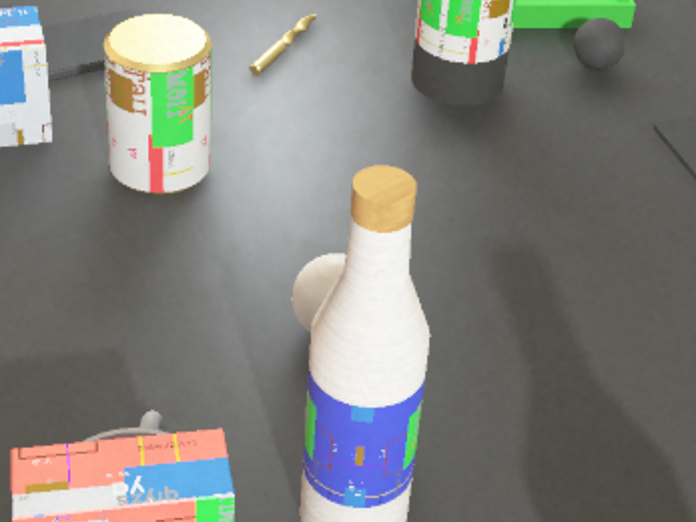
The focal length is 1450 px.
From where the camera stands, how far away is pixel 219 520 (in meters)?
0.615

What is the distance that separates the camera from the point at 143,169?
1023 millimetres

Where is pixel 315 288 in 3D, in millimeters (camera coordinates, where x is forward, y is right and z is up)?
(900, -20, -17)

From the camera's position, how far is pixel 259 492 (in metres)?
0.832

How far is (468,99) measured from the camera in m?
1.151

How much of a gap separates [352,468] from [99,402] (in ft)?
0.642

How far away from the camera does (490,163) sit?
109.5 cm

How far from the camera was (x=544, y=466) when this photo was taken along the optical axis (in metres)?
0.862

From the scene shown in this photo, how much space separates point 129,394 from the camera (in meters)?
0.886

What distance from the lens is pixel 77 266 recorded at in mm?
975

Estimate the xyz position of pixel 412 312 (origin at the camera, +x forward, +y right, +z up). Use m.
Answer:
(0.714, 0.031, -0.025)

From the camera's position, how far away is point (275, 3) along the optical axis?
1.263 meters

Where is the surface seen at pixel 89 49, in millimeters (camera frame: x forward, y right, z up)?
(1171, -210, 172)
